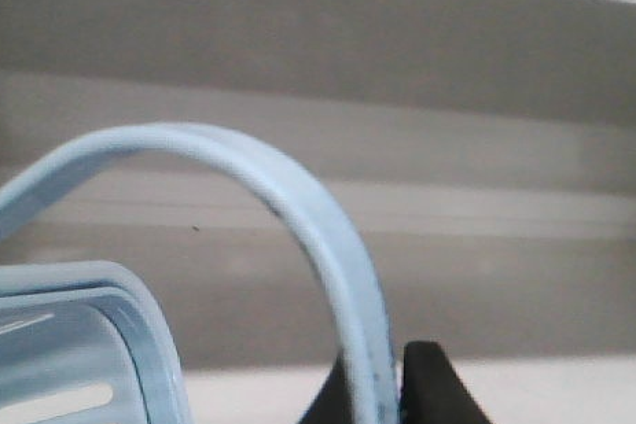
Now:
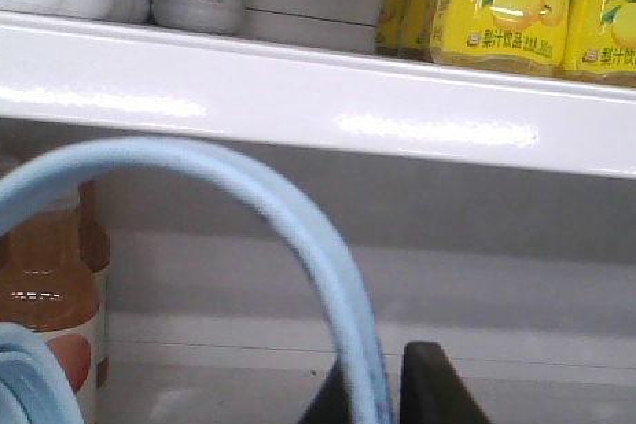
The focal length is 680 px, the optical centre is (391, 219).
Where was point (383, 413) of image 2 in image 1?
on the gripper
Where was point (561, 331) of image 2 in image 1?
[445, 187]
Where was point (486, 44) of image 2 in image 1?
out of view
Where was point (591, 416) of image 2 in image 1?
[472, 268]
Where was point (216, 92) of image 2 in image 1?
out of view
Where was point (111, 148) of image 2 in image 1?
moved
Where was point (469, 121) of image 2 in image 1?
out of view
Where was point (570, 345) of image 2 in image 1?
[454, 201]
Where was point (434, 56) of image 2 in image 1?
out of view
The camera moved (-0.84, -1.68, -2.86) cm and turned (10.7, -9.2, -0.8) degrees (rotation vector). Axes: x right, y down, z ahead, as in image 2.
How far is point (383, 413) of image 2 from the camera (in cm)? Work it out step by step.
In image 1: it moves with the camera, so can't triangulate
Depth ≈ 9.4 cm
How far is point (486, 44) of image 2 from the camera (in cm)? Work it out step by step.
In image 1: out of view, so can't triangulate
Depth ≈ 31.3 cm
